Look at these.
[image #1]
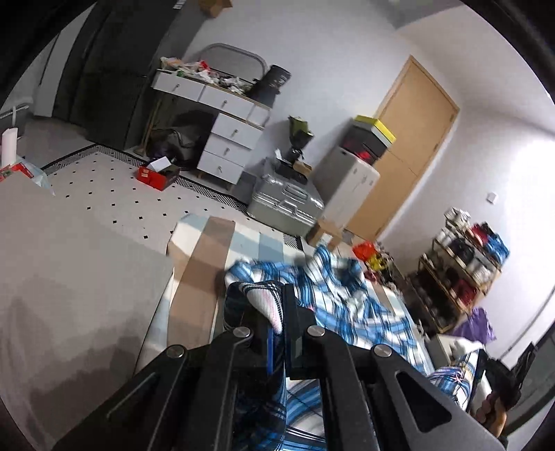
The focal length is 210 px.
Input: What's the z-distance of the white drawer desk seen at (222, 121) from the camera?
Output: 4.2 feet
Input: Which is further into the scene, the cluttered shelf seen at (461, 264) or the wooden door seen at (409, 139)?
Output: the wooden door
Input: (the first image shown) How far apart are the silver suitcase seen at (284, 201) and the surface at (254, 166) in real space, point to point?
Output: 2.2 feet
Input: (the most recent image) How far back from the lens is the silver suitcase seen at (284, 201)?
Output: 4.5 feet
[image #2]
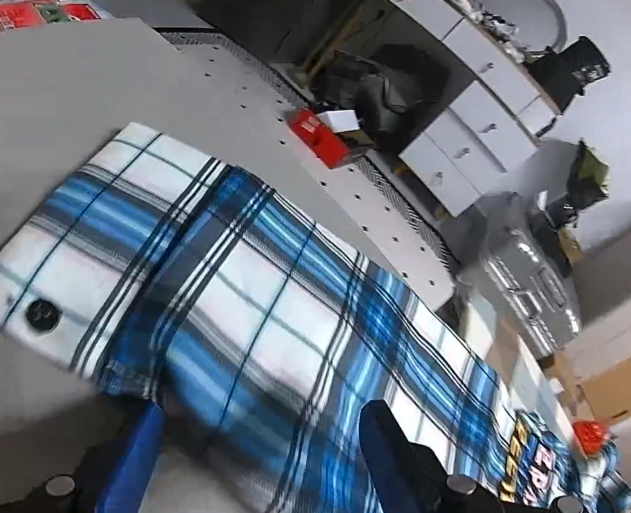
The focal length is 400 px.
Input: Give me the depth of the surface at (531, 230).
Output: 4.5 feet
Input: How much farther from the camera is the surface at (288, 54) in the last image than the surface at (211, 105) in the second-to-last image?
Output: 1.1 feet
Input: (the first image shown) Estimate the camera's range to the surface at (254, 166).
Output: 6.0 feet
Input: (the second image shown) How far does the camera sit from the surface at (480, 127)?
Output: 4.4 feet
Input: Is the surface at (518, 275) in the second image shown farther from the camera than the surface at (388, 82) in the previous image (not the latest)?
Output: no
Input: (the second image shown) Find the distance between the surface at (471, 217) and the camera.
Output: 5.3 feet
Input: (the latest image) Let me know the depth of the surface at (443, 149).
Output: 4.7 feet
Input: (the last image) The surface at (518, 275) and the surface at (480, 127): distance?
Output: 1.8 feet
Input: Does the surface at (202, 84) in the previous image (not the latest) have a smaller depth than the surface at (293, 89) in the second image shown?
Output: yes
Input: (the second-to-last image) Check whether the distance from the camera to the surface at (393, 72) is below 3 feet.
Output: no
